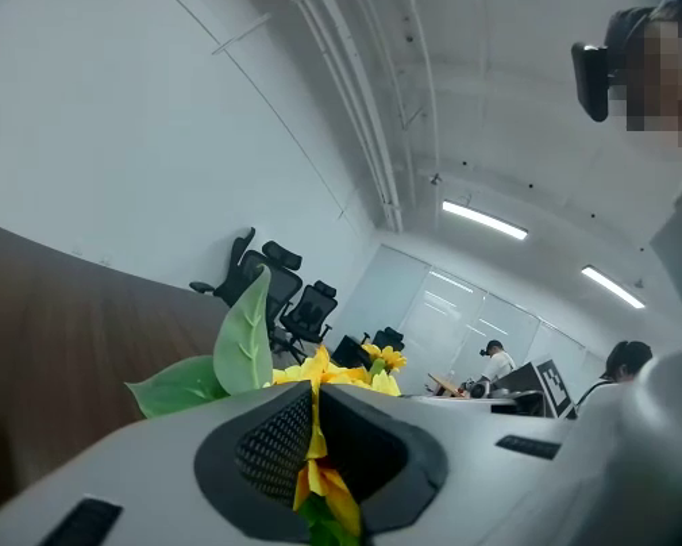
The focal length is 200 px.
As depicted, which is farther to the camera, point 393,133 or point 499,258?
point 499,258

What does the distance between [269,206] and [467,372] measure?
361.0 cm

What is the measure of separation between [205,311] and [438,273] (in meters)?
3.519

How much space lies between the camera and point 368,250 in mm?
3868

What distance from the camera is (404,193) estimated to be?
3.676m

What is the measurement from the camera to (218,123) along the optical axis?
1.135 meters

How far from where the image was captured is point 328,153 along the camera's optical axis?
7.121 feet

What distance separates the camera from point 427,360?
304.7cm

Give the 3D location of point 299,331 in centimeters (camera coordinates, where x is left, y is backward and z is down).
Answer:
(48.0, -227.3, 68.7)

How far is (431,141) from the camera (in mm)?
2615

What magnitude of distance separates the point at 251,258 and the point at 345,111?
6.774 ft

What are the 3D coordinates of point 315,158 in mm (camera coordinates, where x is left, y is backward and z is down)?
(260, -2047, -1253)

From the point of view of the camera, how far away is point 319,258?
285.2 cm

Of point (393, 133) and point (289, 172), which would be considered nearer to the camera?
point (289, 172)

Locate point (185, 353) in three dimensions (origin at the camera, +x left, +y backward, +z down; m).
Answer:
(0.299, -0.314, 0.158)

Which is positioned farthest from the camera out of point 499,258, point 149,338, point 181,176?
point 499,258

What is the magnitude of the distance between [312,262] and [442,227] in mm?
2488

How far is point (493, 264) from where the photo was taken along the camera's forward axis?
10.138 feet

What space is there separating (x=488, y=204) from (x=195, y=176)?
3866 mm

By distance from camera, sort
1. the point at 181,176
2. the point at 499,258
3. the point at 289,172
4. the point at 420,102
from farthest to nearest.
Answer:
1. the point at 499,258
2. the point at 420,102
3. the point at 289,172
4. the point at 181,176

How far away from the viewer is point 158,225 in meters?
1.102

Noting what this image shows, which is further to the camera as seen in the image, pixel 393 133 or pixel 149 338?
pixel 393 133

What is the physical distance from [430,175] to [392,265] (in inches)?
64.82
